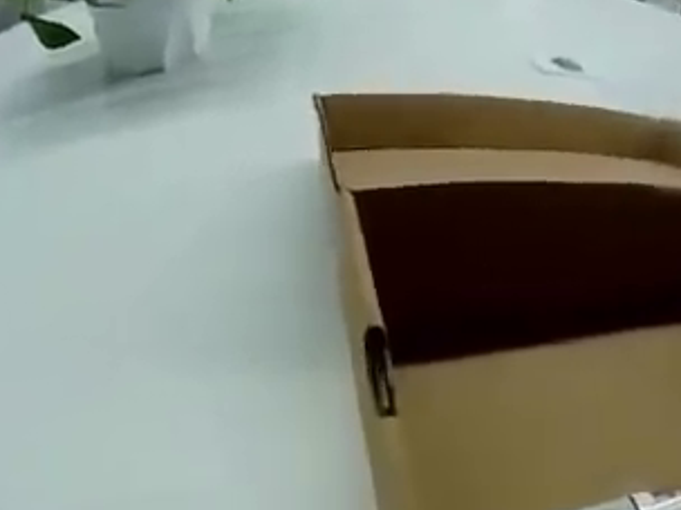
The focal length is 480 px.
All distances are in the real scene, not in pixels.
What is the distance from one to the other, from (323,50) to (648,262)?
404 millimetres

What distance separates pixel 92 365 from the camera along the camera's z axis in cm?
22.9

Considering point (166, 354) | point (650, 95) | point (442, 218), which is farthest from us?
point (650, 95)

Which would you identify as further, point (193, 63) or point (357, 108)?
point (193, 63)

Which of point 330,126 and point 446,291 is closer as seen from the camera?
point 446,291

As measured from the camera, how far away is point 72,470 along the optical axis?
189mm

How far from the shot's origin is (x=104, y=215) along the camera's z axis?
12.28 inches

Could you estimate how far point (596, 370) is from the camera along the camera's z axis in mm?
214

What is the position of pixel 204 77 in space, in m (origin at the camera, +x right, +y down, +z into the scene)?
(-0.146, -0.186, 0.456)

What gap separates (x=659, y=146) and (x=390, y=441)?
370 mm

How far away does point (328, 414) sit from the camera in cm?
20.9

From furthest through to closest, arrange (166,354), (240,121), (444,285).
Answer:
(240,121)
(166,354)
(444,285)

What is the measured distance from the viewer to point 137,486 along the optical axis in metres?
0.185

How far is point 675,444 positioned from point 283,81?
0.432m

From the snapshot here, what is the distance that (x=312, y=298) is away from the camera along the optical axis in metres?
0.255

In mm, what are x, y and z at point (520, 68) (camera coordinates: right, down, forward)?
(192, -217, 475)

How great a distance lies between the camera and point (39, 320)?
25.2 centimetres

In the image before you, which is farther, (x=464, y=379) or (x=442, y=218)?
(x=464, y=379)

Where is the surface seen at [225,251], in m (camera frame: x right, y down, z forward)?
(-0.070, -0.003, 0.282)

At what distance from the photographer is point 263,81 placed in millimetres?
438

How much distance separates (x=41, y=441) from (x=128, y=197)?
18.4 cm

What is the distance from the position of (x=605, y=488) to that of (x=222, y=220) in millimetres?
268

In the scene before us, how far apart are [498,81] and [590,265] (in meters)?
0.299
